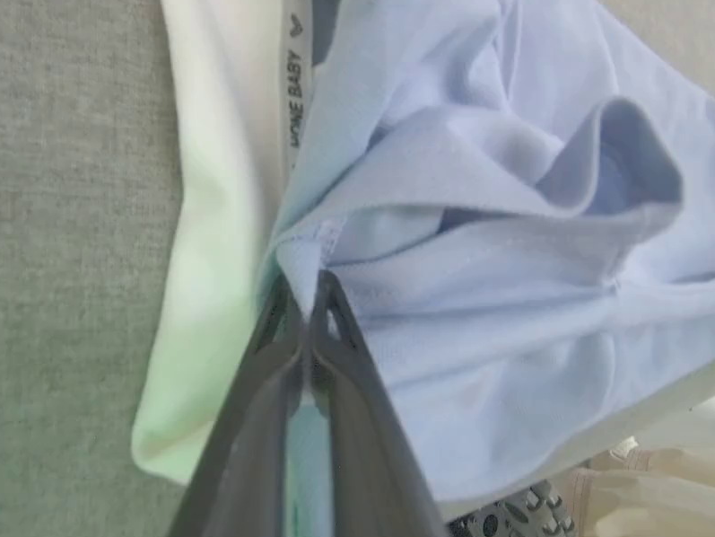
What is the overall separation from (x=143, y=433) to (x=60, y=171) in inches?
2.59

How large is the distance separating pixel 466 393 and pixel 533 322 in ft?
0.108

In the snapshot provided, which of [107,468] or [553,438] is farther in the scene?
[553,438]

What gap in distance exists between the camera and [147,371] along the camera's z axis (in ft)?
0.343

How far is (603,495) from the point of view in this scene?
2.235 feet

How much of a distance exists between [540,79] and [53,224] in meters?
0.178

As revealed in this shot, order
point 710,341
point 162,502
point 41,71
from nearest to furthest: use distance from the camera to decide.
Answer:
1. point 41,71
2. point 162,502
3. point 710,341

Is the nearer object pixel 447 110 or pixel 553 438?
pixel 447 110

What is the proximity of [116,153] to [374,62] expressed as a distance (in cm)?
6.7

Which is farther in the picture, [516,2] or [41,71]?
[516,2]

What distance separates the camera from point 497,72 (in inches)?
5.86

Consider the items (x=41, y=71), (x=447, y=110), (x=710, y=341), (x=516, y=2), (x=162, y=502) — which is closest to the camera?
(x=41, y=71)

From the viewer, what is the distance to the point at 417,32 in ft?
0.376

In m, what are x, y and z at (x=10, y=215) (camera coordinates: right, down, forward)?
(-0.075, -0.011, 0.084)

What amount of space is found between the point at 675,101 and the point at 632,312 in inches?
5.40

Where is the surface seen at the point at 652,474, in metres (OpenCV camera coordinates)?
(0.423, 0.297, 0.691)

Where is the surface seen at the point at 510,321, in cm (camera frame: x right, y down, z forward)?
(4.9, 1.7, 15.2)

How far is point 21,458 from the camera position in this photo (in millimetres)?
87

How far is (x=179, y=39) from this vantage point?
3.95 inches

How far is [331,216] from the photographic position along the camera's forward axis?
10.4cm

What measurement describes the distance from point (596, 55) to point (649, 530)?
2.196ft

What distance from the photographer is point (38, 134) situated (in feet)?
0.284

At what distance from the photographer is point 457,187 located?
11.2 cm
